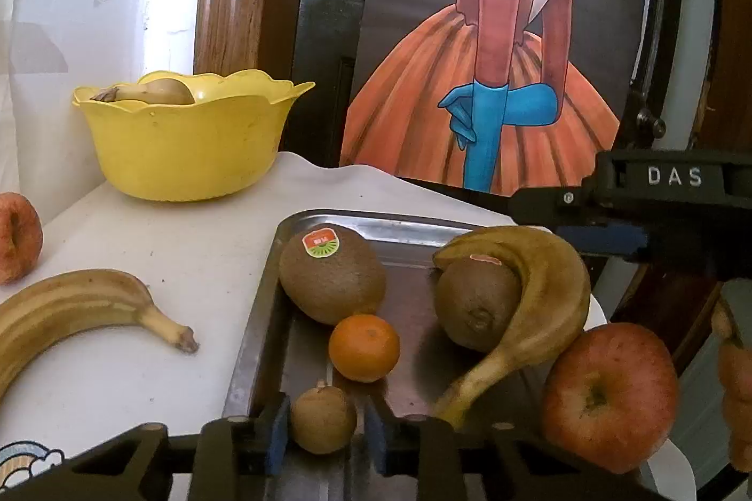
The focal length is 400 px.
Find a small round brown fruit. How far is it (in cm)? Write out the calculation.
Pixel: (324, 419)
Edge pixels: (304, 392), (341, 450)
Size in the image = sqrt((341 - 304)**2 + (450 - 392)**2) = 69 px
Actual size ~ 2.7 cm
Distance from the camera = focal length * actual size / size in the image = 400 * 2.7 / 69 = 15.7 cm
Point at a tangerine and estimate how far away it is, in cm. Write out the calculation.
Pixel: (364, 347)
Edge pixels: (328, 348), (400, 348)
Size in the image = 400 - 328 = 72 px
Actual size ~ 3.4 cm
Distance from the camera = focal length * actual size / size in the image = 400 * 3.4 / 72 = 18.9 cm
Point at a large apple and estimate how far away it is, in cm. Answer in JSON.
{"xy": [611, 395], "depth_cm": 12.3}
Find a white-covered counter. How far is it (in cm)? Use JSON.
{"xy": [176, 278], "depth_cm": 24.0}
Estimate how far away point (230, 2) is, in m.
0.330
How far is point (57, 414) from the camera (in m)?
0.148
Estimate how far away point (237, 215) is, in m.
0.314
